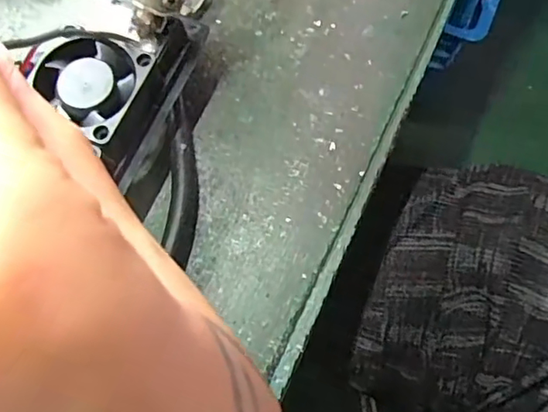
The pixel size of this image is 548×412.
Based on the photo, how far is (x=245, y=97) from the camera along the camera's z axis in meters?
0.254

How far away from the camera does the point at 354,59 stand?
0.262 metres

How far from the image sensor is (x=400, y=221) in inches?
14.22

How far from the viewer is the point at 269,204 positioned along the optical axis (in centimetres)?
23.9

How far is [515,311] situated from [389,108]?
0.581 ft

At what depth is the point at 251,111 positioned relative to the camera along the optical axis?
0.827 feet

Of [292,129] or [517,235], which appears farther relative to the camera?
[517,235]

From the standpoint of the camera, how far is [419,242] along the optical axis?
36.1 centimetres

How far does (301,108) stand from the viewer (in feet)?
0.829

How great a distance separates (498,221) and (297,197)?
0.174 metres

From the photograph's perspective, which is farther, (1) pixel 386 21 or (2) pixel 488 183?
(2) pixel 488 183

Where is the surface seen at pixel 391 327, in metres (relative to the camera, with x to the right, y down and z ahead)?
(0.077, 0.079, 0.364)

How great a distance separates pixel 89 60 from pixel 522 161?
109.2 cm

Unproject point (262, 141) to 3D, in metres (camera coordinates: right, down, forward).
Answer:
(-0.005, -0.029, 0.248)

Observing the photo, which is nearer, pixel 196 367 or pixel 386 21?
pixel 196 367

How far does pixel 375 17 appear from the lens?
0.881 ft

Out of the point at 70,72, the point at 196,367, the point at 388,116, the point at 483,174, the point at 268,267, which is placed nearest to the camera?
the point at 196,367

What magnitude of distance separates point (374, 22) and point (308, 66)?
0.040m

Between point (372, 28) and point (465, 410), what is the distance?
25.9 centimetres

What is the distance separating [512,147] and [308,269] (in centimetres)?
102.3

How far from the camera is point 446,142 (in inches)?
44.10

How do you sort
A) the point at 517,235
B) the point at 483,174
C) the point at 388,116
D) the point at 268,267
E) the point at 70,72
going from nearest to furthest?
1. the point at 70,72
2. the point at 268,267
3. the point at 388,116
4. the point at 517,235
5. the point at 483,174

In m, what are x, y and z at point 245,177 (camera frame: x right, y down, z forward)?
(-0.012, -0.012, 0.242)
